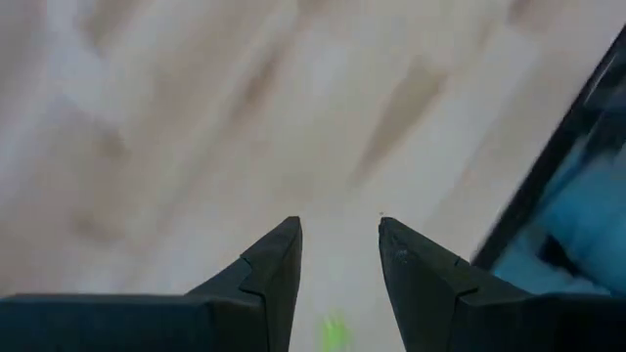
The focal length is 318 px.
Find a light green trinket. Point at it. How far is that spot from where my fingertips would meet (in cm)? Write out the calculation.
Where the fingertips would meet: at (344, 234), depth ≈ 11.0 cm
Light green trinket: at (333, 331), depth ≈ 25.2 cm
Forward = object depth - fingertip depth = 25.2 - 11.0 = 14.2 cm
Right of the fingertips ≈ 0.5 cm
Down from the fingertips ≈ 10.3 cm
Straight-line distance = √(forward² + right² + down²) = √(14.2² + 0.5² + 10.3²) = 17.5 cm
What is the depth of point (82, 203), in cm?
21.8
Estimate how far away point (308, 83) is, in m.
0.236
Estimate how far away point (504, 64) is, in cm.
25.9
